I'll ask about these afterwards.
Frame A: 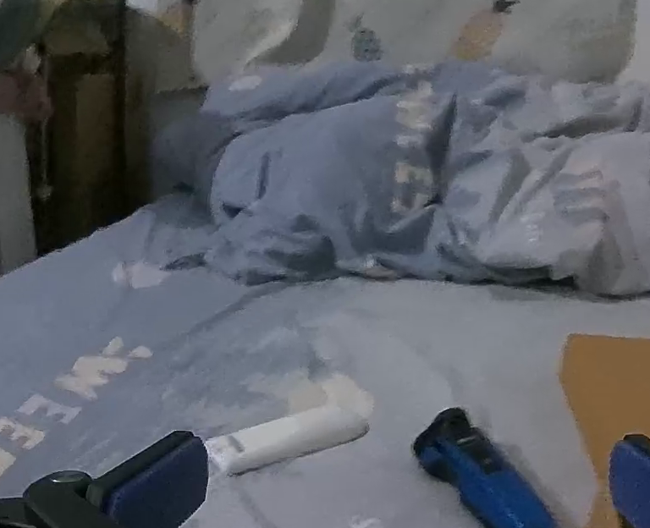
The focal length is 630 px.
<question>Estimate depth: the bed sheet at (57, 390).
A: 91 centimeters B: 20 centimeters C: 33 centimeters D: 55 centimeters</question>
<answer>D</answer>
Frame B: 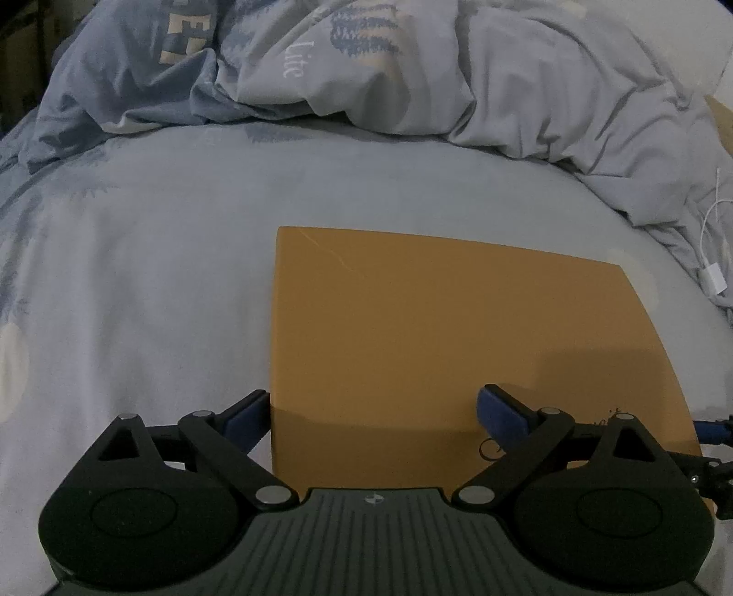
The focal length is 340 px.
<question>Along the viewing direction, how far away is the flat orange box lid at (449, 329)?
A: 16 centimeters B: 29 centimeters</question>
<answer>A</answer>
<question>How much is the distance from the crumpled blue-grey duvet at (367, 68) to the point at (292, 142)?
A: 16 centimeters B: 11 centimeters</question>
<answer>B</answer>
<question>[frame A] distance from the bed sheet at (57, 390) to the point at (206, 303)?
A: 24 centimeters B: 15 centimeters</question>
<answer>A</answer>
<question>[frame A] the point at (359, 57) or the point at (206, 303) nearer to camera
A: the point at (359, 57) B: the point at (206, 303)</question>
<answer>B</answer>
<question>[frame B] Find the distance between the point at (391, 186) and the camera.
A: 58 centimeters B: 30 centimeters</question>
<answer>B</answer>
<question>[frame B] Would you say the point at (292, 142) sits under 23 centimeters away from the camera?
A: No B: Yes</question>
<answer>A</answer>
